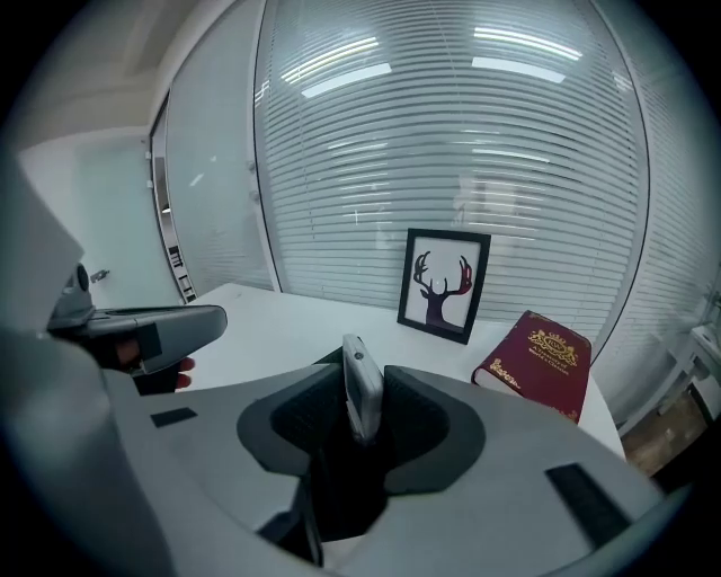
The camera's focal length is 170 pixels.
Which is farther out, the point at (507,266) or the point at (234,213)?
The point at (234,213).
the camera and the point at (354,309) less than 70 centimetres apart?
Yes.
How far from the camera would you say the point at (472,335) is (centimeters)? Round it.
33 centimetres.
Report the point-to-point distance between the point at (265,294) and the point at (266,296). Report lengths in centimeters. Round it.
3 centimetres.
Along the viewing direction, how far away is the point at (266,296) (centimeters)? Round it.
57 centimetres.
